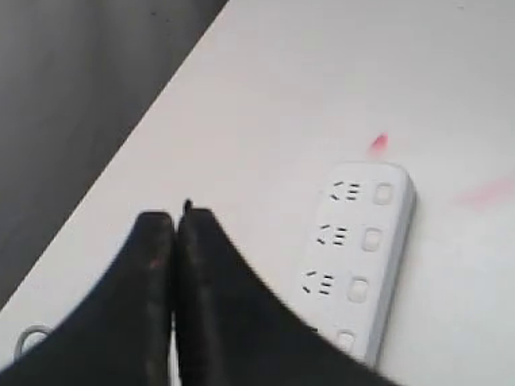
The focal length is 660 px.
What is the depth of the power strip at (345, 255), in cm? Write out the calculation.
Actual size ≈ 7.3 cm
Opposite edges: (306, 246), (399, 269)
Apparent size = √((399 − 306)² + (269 − 246)²) = 96 px
Depth = focal length × actual size / apparent size = 660 × 7.3 / 96 = 50.2 cm
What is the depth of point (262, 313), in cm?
8.0
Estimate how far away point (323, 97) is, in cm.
69.4
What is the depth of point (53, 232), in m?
1.136
